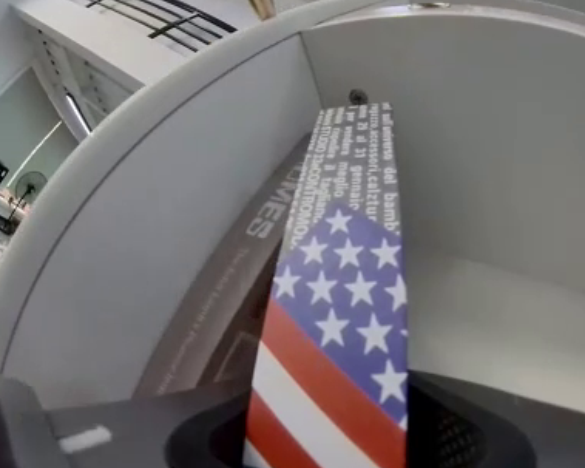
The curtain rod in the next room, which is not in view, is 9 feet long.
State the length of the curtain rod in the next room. 9 feet
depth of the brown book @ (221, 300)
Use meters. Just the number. 0.116
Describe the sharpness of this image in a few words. Somewhat soft and slightly blurry
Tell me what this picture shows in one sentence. A long case with a stars-and-stripes design and newspaper-style print is at the gripper, in front of a pale compartment with a brownish book or magazine inside.
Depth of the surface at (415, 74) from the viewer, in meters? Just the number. 0.124
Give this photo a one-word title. Stars
